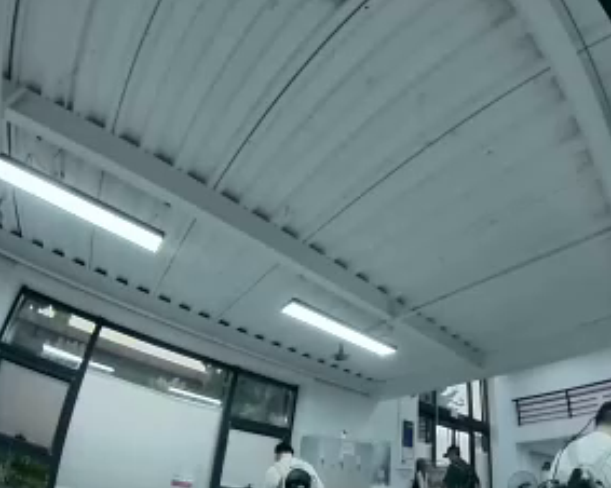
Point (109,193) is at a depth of two hundred thirty-three centimetres.
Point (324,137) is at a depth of one hundred seventy-seven centimetres.
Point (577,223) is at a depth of one hundred seventy-two centimetres.
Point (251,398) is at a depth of three hundred seventy-five centimetres.
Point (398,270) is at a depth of two hundred forty-nine centimetres.
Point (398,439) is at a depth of four hundred thirty-nine centimetres.
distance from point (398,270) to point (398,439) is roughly three hundred fifty-two centimetres
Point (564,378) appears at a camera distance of five hundred thirty-nine centimetres.
